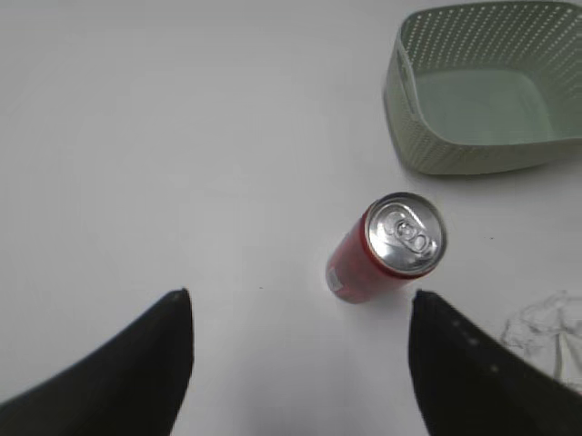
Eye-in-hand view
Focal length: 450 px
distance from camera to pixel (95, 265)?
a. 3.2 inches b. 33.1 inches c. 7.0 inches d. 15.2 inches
d
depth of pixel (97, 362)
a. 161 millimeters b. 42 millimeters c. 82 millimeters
c
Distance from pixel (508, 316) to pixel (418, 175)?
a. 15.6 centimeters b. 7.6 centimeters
a
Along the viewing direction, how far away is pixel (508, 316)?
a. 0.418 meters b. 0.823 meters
a
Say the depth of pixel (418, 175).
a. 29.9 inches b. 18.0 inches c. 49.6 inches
b
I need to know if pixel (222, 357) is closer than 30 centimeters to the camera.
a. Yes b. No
b
